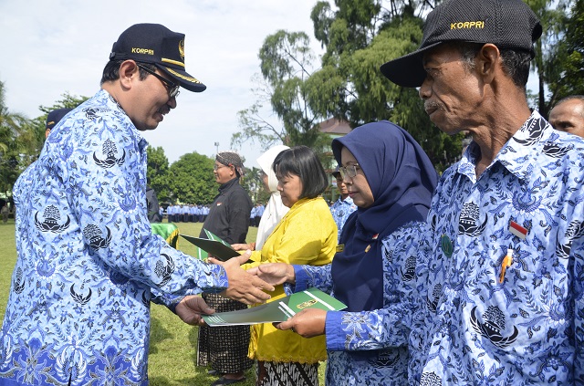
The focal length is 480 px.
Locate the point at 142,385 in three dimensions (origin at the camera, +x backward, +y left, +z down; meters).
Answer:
(-2.20, 0.68, 0.88)

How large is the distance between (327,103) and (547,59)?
1058 cm

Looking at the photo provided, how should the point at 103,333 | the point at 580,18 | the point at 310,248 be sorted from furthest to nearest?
the point at 580,18, the point at 310,248, the point at 103,333

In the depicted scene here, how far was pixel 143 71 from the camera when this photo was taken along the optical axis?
2266 millimetres

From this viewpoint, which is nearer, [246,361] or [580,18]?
[246,361]

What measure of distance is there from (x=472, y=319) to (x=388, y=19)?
1073 inches

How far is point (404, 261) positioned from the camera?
2.19 metres

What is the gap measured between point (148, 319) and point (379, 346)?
1.03 m

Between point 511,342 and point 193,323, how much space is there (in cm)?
191

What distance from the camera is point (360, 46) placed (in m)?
26.5

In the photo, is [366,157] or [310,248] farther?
[310,248]

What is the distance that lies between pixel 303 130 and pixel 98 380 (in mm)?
29088

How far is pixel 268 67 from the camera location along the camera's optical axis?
3147 centimetres

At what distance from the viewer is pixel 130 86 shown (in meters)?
2.25

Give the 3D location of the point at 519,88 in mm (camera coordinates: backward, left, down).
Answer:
(-1558, -736, -336)

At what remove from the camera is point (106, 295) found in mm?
1997

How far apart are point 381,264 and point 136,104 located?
4.55 ft

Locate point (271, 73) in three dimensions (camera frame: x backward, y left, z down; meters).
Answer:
(-31.47, 1.34, -7.81)

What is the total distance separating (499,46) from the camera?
1.51 meters

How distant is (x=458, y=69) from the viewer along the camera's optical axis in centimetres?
158

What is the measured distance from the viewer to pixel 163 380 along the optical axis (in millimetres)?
5242

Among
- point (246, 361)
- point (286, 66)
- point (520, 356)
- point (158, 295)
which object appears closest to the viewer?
point (520, 356)

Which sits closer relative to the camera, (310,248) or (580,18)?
(310,248)
